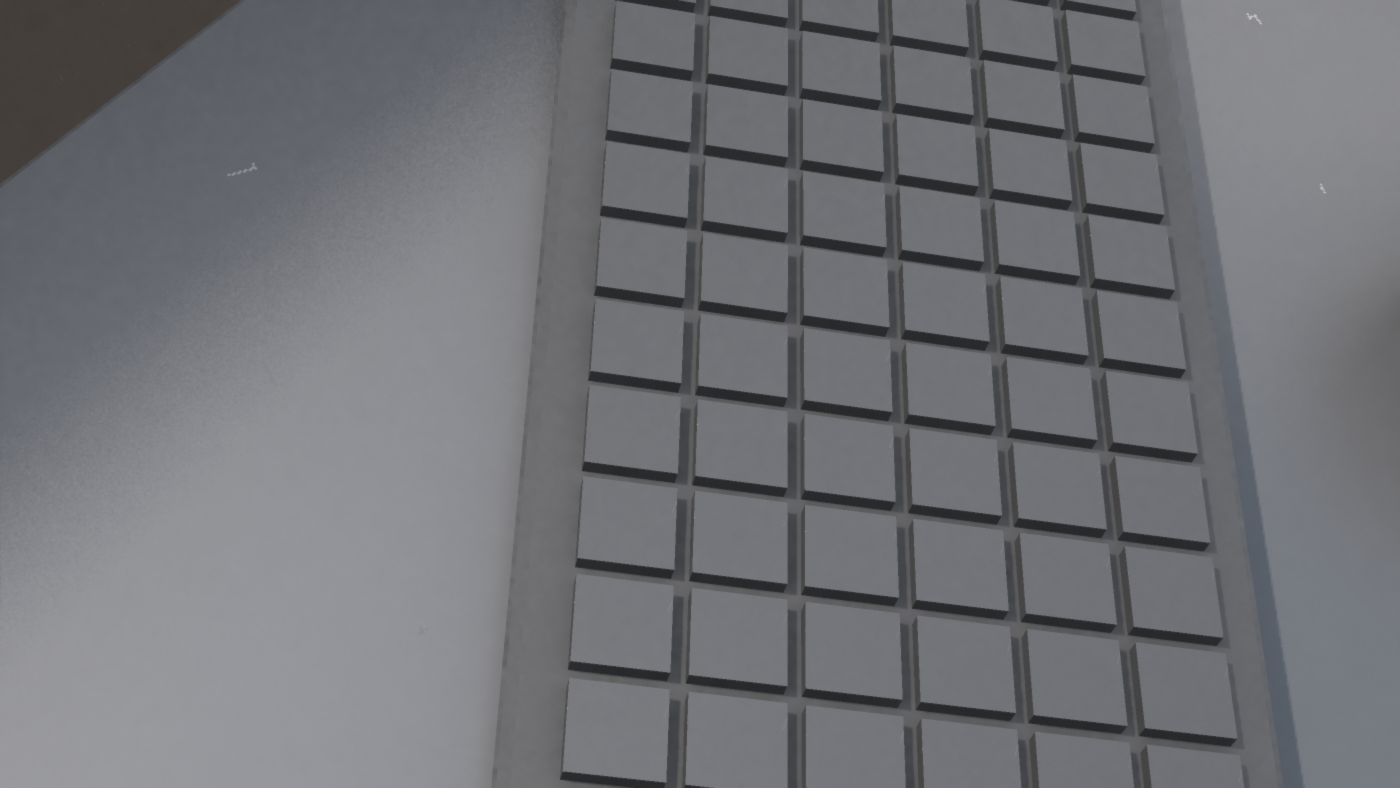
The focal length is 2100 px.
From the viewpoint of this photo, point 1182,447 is 38 centimeters away.
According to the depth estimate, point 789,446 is 37 centimeters from the camera.
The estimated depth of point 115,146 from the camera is 39 centimeters.
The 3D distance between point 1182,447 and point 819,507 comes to 7 centimeters.
